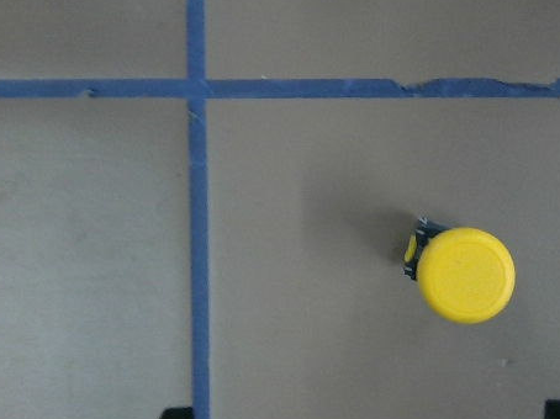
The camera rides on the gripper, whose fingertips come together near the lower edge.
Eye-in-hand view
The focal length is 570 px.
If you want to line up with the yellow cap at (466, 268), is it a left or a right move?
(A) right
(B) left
A
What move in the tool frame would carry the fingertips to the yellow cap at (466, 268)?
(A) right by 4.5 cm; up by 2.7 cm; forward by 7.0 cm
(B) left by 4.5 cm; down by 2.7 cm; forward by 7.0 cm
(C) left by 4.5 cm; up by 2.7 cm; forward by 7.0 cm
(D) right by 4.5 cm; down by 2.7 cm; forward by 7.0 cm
A
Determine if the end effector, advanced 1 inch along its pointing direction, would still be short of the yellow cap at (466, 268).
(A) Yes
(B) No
A
